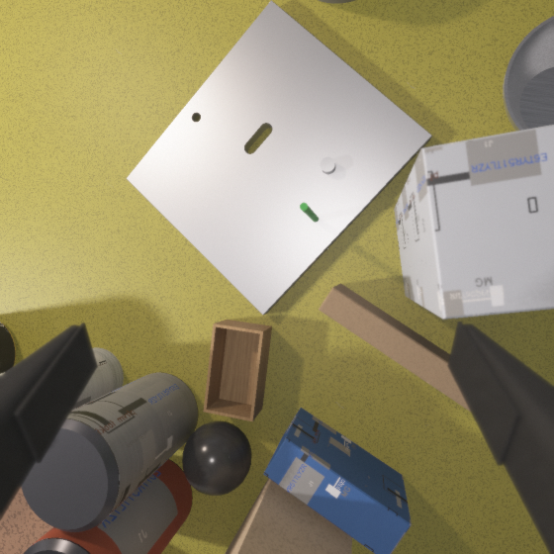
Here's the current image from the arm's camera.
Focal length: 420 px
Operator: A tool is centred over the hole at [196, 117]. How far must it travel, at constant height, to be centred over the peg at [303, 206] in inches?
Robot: 5.0
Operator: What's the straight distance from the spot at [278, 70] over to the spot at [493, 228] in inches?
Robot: 9.1
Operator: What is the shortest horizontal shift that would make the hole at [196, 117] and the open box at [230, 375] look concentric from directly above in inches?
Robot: 8.0
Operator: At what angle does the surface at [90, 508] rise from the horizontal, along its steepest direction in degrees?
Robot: 0
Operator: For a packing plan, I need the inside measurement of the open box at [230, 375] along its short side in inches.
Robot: 1.4
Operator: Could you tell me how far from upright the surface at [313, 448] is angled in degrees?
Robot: 0
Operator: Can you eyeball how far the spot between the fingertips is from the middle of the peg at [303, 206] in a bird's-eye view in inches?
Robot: 2.4
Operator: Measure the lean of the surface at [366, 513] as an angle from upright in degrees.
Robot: 90
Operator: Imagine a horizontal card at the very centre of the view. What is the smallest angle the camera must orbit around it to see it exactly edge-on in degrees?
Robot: 78
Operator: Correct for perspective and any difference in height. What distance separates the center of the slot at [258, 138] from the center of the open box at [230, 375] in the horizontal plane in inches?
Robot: 7.1
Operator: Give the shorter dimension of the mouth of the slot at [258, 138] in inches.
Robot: 0.4
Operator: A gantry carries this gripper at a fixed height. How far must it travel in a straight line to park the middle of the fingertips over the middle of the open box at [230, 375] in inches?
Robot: 3.5
